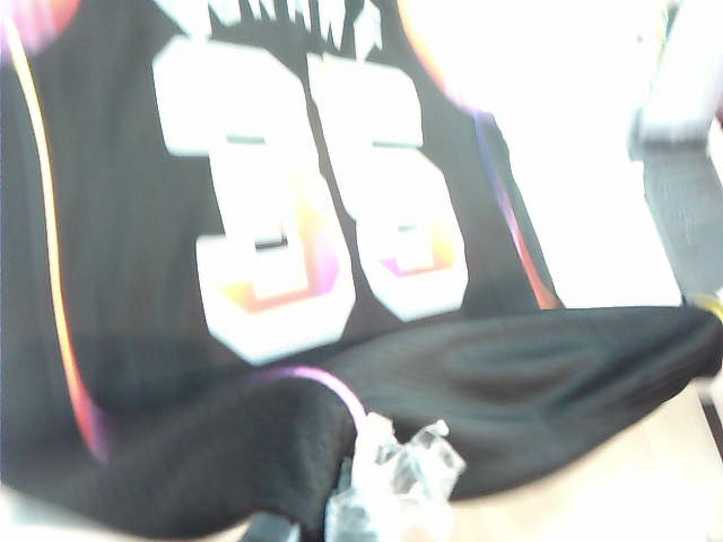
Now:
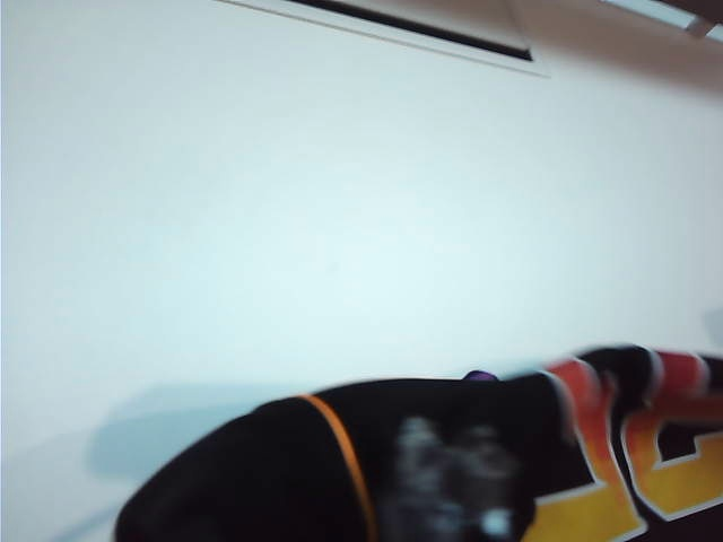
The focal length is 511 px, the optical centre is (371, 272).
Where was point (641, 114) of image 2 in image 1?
out of view
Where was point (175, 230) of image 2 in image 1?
out of view
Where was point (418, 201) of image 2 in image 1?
out of view
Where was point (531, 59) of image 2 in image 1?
out of view
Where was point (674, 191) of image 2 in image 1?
out of view
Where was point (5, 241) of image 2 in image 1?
out of view
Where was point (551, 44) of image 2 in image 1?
out of view
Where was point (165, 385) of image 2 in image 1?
out of view
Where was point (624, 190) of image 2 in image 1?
out of view
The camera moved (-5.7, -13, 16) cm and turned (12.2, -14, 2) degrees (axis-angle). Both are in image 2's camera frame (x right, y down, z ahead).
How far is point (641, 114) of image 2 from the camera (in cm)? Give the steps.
In image 1: out of view, so can't triangulate
Estimated depth ≈ 44.2 cm
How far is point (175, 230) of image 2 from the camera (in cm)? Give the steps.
In image 1: out of view, so can't triangulate
Estimated depth ≈ 21.3 cm
